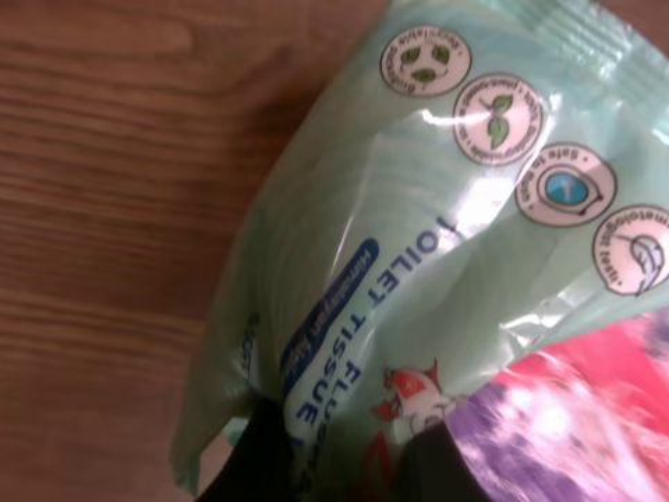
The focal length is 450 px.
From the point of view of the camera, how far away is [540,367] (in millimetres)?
146

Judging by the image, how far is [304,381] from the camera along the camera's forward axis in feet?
0.247

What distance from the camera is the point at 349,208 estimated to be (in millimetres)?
80

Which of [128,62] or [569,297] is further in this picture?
[128,62]

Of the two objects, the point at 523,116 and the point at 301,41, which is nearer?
the point at 523,116

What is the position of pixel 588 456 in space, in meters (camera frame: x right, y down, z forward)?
(0.081, 0.066, 0.143)

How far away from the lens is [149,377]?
0.210 m

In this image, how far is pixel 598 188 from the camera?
0.079 metres

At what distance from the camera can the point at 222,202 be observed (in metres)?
0.197

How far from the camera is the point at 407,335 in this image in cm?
7.5

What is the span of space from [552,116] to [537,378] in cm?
9.5

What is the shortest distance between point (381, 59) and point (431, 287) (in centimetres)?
4.6

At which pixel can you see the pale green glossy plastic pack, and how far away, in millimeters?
(446, 239), 77 millimeters

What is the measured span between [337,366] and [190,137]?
0.489ft

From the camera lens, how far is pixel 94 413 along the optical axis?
21.3 cm

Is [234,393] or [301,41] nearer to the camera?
[234,393]

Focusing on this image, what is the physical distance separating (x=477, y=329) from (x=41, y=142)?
0.656 feet

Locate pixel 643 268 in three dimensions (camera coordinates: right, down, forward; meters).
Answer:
(0.053, 0.003, 0.077)
